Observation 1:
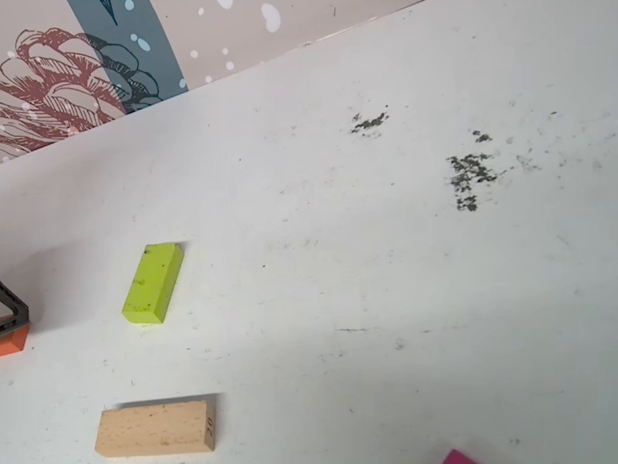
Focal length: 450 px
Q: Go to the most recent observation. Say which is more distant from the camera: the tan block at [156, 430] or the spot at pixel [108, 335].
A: The spot at pixel [108, 335] is further.
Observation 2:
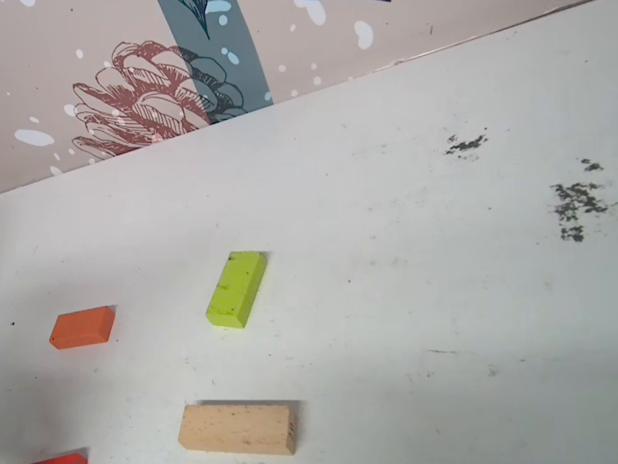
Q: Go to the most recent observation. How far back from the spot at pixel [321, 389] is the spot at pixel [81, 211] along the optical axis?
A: The spot at pixel [81, 211] is 233 mm farther back.
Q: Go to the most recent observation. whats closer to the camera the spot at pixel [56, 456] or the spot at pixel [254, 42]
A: I'd say the spot at pixel [56, 456].
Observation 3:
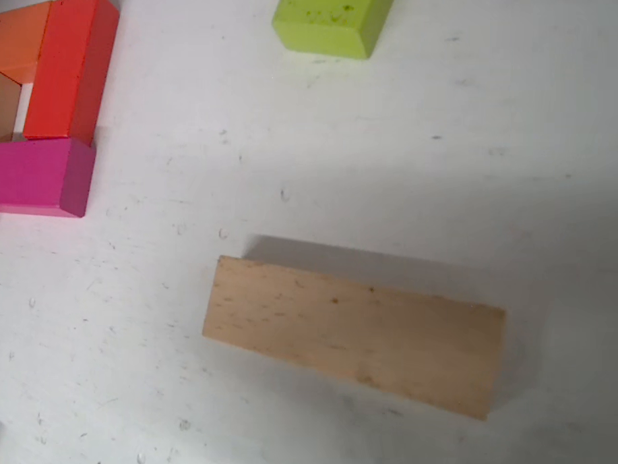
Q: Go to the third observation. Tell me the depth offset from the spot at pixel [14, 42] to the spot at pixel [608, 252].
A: Roughly -66 mm.
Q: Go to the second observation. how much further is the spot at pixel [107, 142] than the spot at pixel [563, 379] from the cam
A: The spot at pixel [107, 142] is farther by 354 mm.
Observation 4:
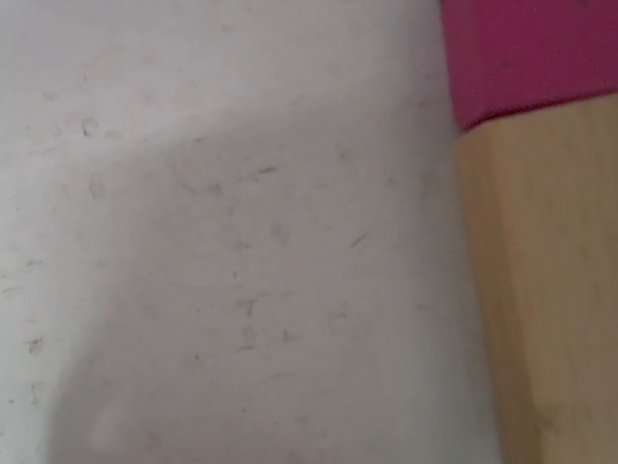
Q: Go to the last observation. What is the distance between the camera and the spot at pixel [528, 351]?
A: 91 mm, roughly.
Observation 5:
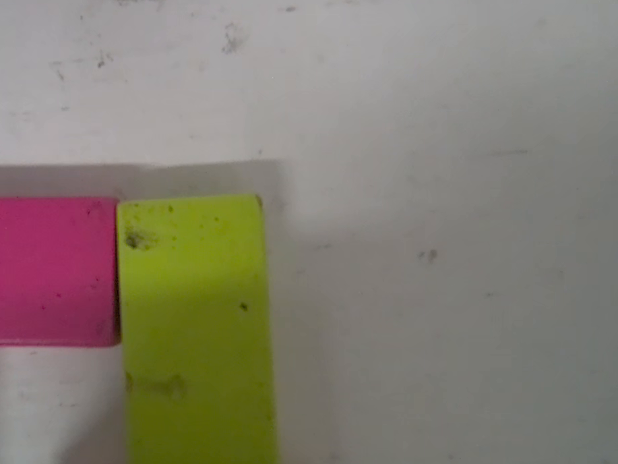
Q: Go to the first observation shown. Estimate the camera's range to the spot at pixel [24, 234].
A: About 427 mm from the camera.
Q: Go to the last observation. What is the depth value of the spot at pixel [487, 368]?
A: 114 mm, roughly.
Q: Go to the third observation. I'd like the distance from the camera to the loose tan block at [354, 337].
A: Approximately 124 mm.
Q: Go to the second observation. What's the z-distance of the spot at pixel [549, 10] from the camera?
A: 525 mm.
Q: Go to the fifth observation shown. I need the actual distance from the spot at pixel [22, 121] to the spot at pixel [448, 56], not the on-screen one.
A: Estimated: 102 mm.
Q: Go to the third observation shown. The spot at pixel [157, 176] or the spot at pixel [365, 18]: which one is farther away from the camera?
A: My answer is the spot at pixel [157, 176].
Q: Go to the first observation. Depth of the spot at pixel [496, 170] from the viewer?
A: The camera is 339 mm from the spot at pixel [496, 170].
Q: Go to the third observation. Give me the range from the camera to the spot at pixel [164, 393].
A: It's roughly 150 mm from the lens.
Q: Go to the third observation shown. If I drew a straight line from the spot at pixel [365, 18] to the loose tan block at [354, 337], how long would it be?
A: The distance is about 85 mm.
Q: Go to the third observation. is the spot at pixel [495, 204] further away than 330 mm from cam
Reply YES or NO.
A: NO.
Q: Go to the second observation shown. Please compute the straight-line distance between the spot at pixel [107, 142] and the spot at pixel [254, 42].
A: Just about 257 mm.
